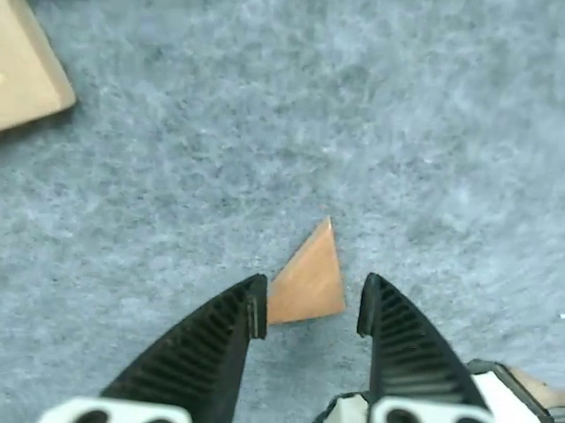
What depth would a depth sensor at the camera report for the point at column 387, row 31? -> 9.8 centimeters
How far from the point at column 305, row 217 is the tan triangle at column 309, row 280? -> 2.1 centimeters
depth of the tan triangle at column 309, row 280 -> 12.8 centimeters
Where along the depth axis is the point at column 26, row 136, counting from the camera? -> 10.7 centimeters
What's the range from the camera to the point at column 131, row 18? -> 9.5 centimeters
